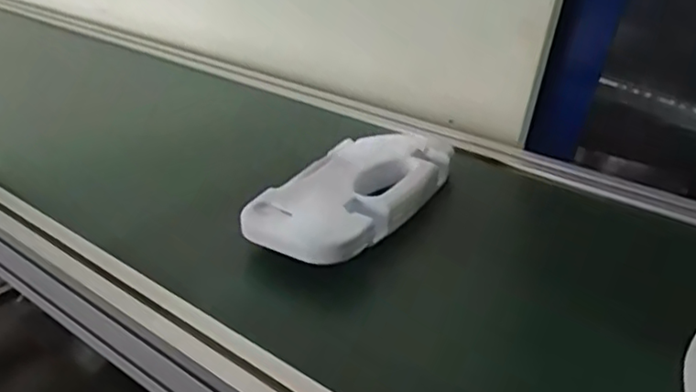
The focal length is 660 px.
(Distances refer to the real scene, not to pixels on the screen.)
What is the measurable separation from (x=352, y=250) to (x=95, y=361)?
1.618 m

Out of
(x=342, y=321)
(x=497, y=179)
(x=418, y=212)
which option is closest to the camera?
(x=342, y=321)

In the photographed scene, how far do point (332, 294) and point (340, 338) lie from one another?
4.0 cm

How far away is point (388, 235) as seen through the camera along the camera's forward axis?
25.03 inches

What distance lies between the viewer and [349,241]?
0.587 meters

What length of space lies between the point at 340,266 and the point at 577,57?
0.478 metres

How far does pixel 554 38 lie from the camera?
0.847 m

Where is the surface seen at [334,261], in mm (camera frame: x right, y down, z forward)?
(-12, 58, 584)

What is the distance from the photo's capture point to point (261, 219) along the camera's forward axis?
61.7 cm

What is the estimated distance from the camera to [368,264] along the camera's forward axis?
606 millimetres

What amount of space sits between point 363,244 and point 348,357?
0.332ft

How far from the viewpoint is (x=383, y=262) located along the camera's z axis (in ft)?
2.021

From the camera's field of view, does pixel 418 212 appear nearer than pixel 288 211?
No

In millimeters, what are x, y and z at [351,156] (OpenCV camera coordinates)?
(4, -46, 763)

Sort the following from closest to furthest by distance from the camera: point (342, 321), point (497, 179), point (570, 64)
1. point (342, 321)
2. point (570, 64)
3. point (497, 179)

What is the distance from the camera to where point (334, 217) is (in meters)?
0.603

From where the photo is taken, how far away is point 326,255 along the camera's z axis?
57.8 centimetres

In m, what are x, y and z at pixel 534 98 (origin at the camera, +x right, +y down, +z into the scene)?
(0.248, -0.130, 0.879)

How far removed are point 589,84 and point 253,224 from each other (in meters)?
0.508

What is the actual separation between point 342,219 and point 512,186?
0.451m

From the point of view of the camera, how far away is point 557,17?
2.696 ft

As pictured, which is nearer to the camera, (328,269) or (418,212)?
(328,269)

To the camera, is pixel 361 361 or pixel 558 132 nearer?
pixel 361 361
